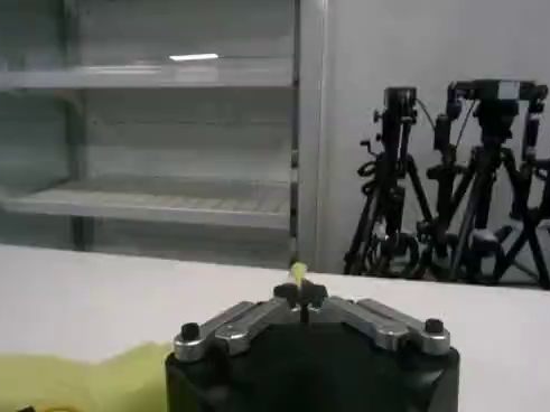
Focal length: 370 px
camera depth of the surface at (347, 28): 1346mm.
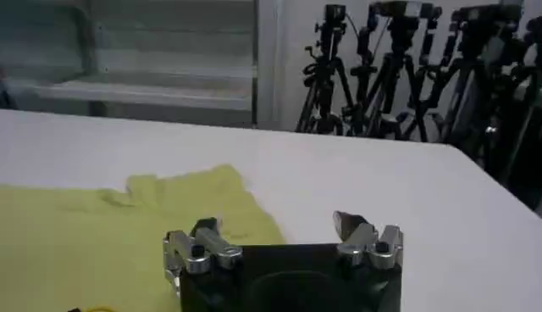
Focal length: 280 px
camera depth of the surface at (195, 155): 467mm.
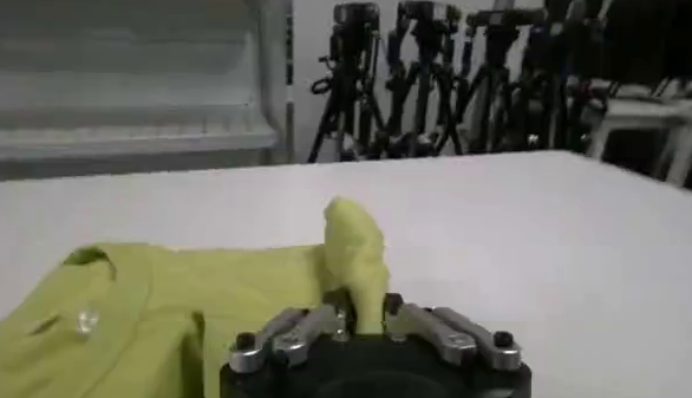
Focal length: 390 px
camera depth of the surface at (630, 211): 479mm.
